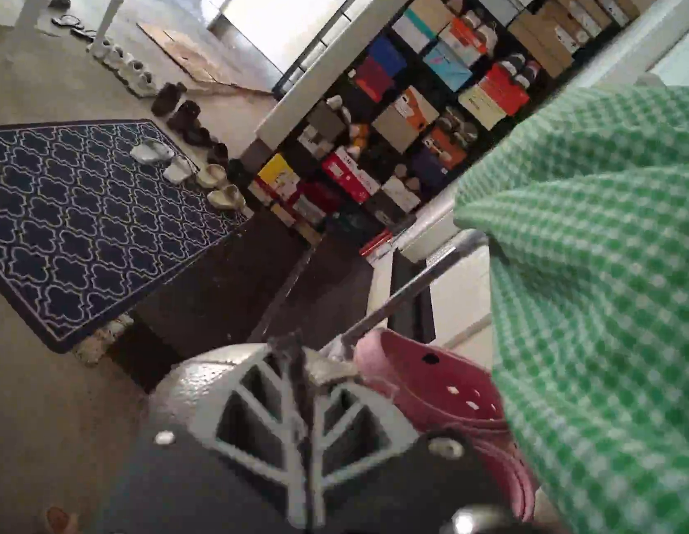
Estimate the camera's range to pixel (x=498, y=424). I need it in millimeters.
338 mm.
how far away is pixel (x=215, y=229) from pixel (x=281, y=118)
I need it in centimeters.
78.9 cm.
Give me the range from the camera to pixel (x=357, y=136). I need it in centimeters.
184.2 cm.
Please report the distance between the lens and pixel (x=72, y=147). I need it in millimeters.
1256 mm.
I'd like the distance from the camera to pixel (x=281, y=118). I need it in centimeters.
204.3 cm.
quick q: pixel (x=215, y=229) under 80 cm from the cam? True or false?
False.
